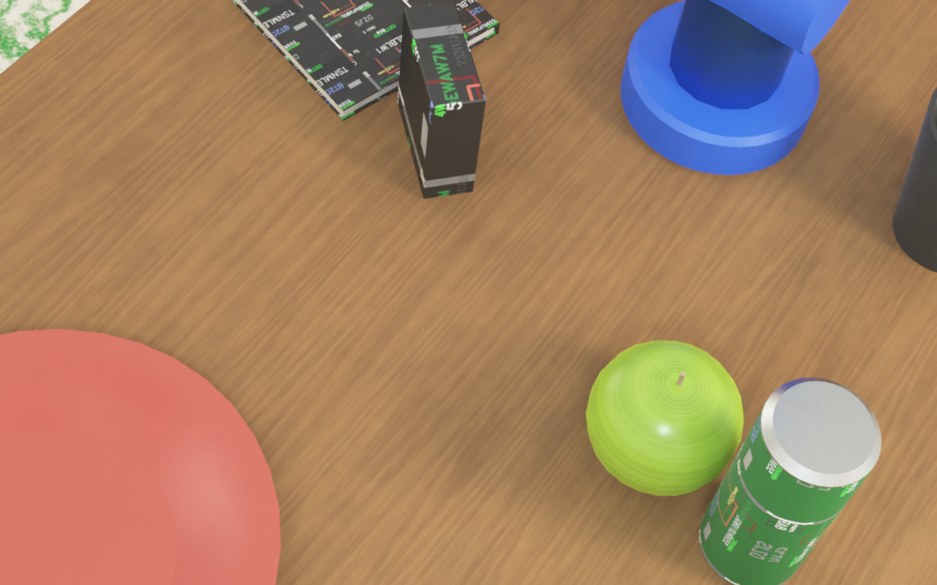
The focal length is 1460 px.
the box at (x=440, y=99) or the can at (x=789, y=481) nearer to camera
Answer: the can
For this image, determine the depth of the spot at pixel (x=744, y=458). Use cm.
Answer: 65.6 centimetres
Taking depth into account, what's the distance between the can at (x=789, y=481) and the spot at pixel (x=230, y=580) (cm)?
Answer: 26.8 centimetres
